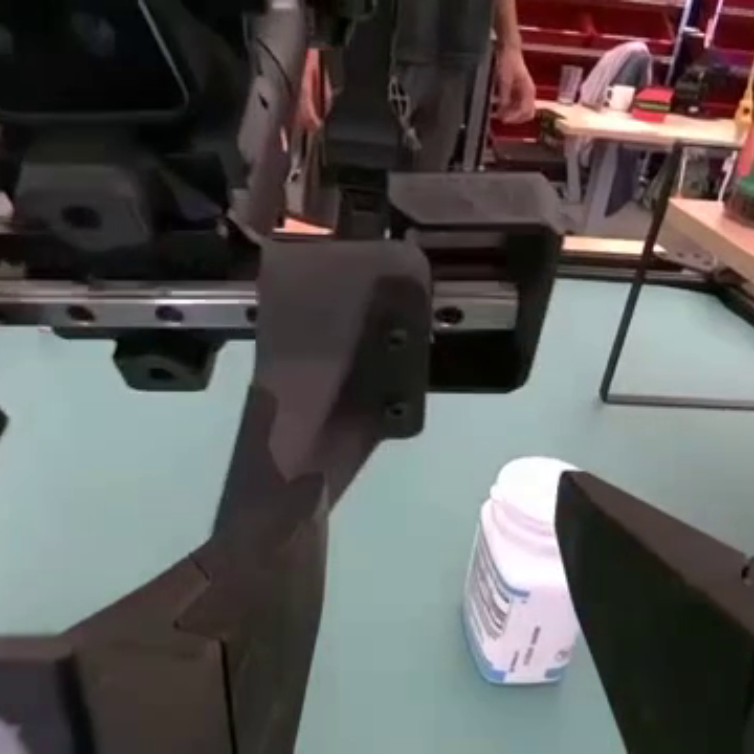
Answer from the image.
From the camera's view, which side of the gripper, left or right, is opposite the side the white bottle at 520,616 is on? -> left
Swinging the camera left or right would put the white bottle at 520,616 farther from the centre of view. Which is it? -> left
